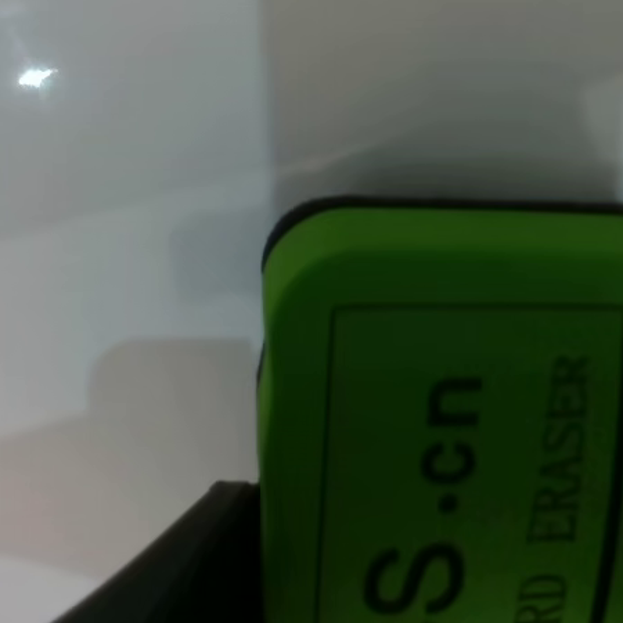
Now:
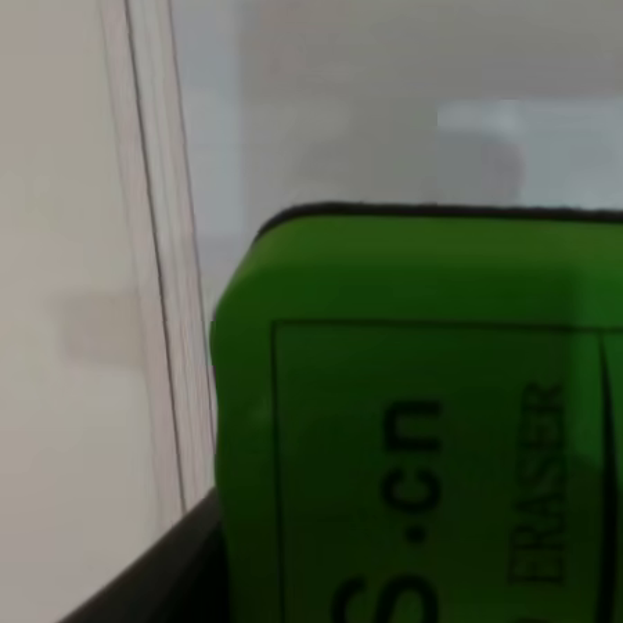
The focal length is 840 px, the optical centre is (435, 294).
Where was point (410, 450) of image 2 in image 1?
moved
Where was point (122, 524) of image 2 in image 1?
out of view
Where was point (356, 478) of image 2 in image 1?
moved
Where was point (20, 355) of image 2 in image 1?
out of view
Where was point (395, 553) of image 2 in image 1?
moved
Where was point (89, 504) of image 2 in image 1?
out of view
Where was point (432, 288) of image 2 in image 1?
moved
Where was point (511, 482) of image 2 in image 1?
moved
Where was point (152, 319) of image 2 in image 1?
out of view
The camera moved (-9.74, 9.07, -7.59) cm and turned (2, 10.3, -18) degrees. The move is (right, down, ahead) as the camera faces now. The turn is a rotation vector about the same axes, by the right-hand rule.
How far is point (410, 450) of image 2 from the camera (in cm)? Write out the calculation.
Same point in image 1: it moved, so can't triangulate
Estimated depth ≈ 8.8 cm
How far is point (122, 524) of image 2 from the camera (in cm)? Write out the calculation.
Same point in image 1: out of view, so can't triangulate
Estimated depth ≈ 27.1 cm
